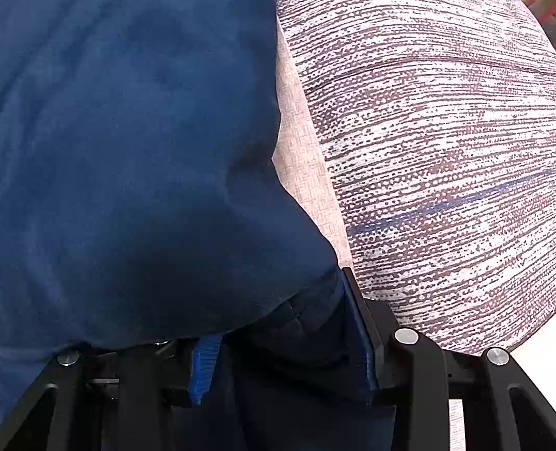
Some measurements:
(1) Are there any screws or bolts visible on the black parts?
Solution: Yes, several silvery ones.
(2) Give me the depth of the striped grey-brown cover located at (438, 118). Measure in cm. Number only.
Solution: 12.8
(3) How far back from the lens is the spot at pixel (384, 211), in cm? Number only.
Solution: 13.2
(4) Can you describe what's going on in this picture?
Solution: A close view shows dark navy fabric bunched up and filling much of the left side, next to a brown and white striped textile. Black gripper parts with metal screws come in along the bottom edge, and the fabric bunches up around them.
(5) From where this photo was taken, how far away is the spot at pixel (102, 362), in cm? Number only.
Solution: 7.1
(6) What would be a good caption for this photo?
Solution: A black gripper up close against folds of navy fabric beside a striped textile.
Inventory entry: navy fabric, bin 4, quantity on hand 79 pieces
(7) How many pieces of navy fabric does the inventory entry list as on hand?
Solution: 79 pieces
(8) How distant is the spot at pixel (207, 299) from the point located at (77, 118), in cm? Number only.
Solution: 6.3
